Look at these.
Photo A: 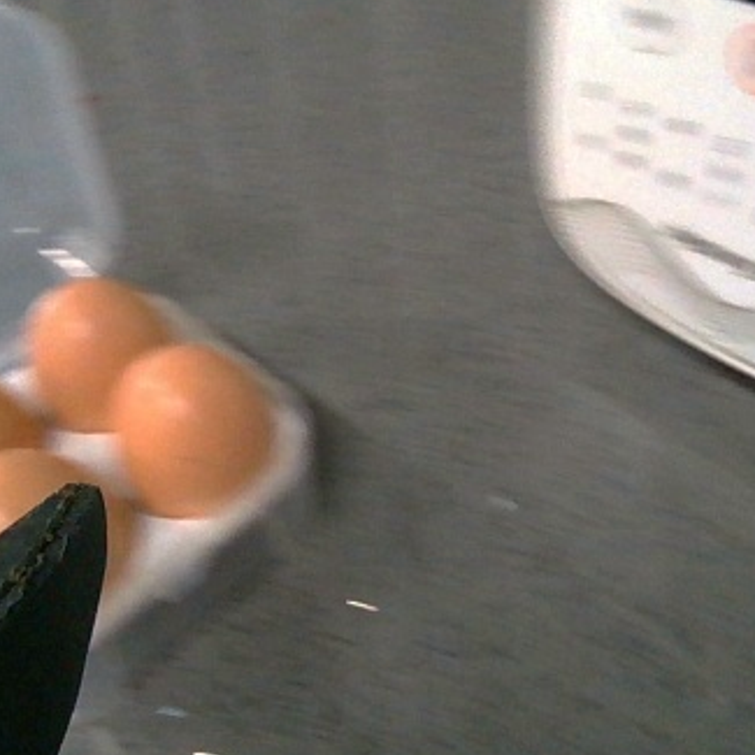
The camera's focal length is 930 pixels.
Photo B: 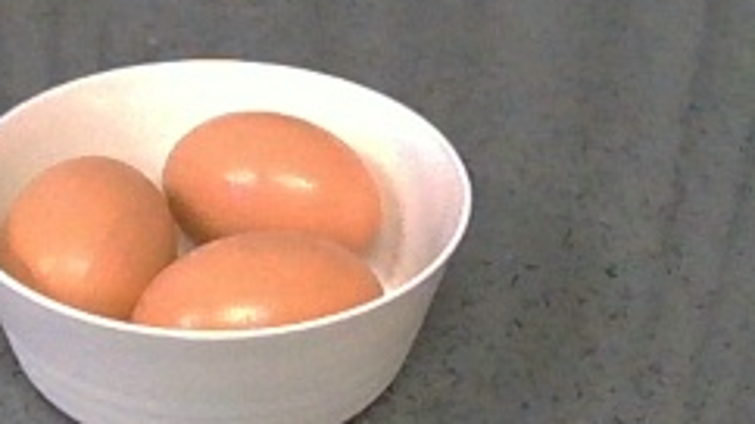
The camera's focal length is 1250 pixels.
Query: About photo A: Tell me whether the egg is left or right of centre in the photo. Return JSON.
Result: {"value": "left"}
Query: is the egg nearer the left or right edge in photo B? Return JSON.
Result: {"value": "left"}
